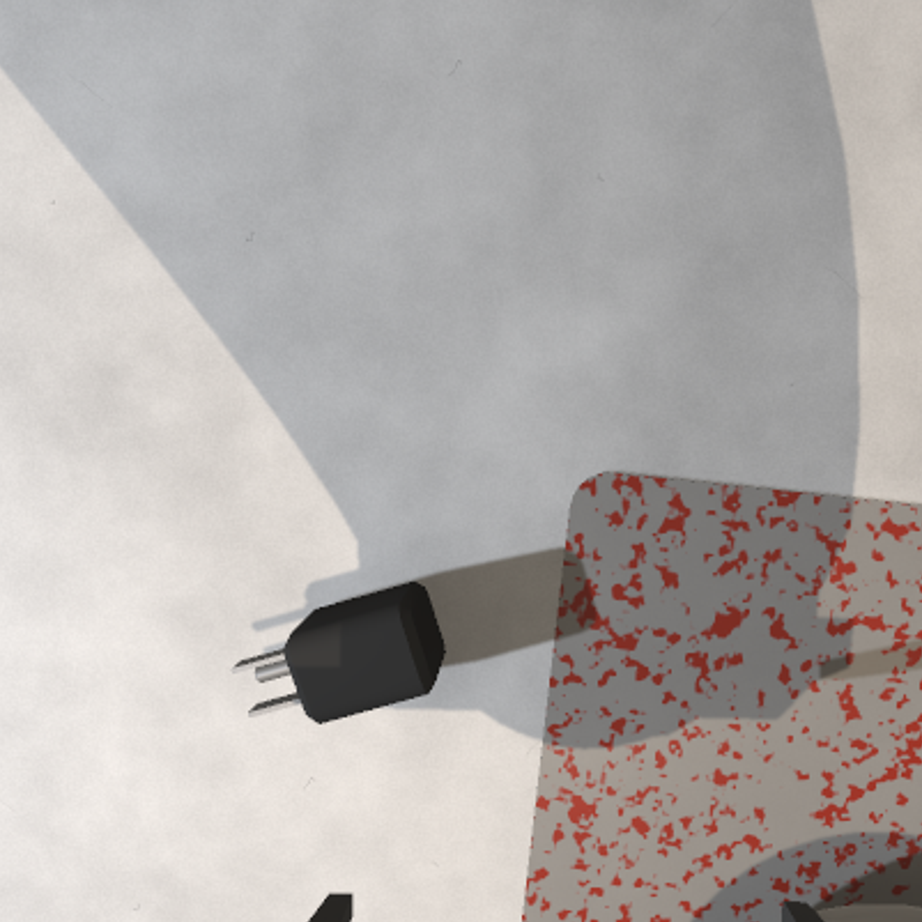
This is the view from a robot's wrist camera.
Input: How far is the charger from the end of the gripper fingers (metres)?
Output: approx 0.078 meters
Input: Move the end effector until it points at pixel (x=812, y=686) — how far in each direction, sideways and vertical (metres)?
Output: 0.075 meters to the right and 0.018 meters up should do it.
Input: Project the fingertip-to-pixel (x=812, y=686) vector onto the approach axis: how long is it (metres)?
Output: Still 0.080 meters.
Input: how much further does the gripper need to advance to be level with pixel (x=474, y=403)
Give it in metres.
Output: About 0.079 meters, forward only.
